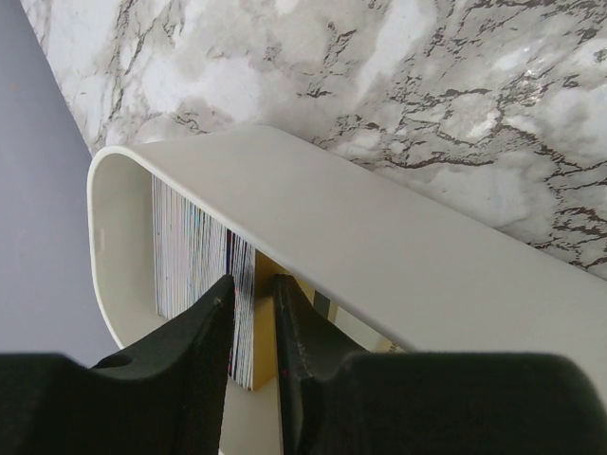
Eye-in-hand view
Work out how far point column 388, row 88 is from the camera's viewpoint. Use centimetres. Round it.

16cm

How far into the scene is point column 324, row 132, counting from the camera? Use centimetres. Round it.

18cm

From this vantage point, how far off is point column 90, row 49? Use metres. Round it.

0.27m

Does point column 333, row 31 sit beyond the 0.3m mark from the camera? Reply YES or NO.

NO

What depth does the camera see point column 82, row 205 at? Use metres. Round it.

0.33m

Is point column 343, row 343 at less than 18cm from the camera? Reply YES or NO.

YES

